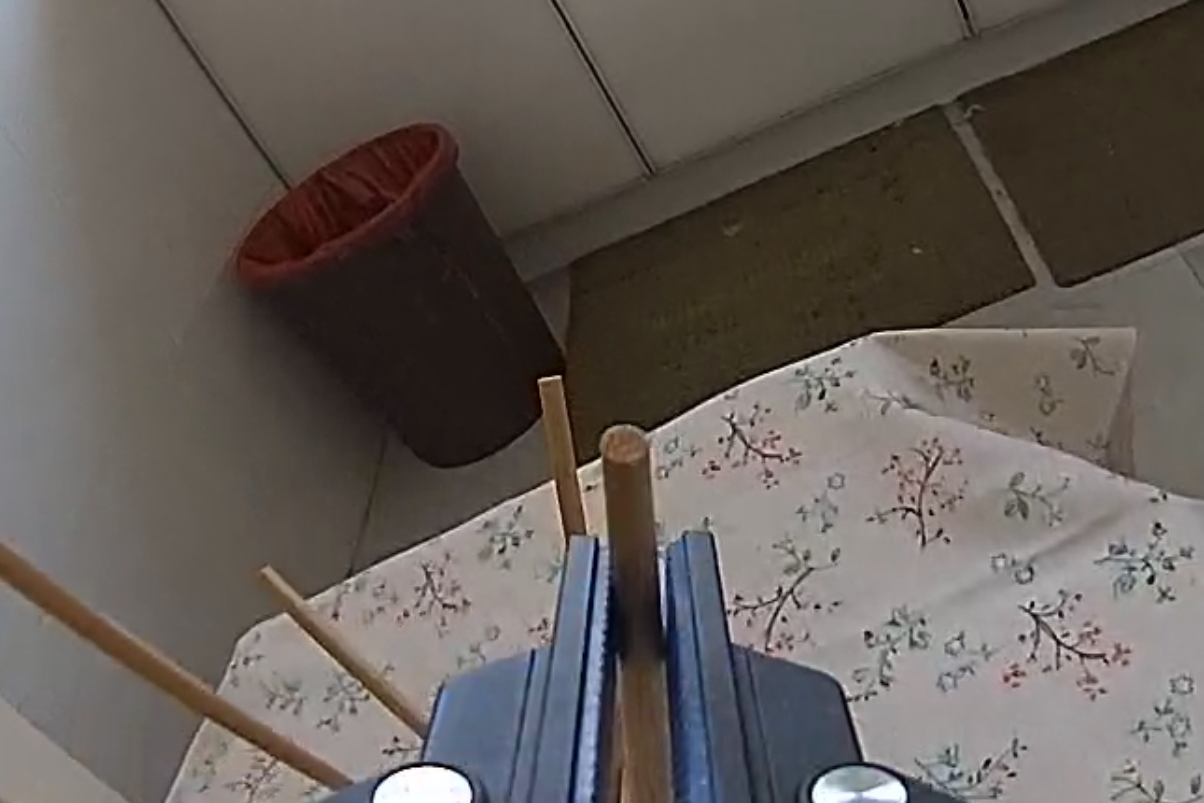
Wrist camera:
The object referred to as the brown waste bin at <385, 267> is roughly 15 in long.
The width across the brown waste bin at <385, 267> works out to 8 in.
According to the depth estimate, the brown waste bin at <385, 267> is 43 in from the camera.
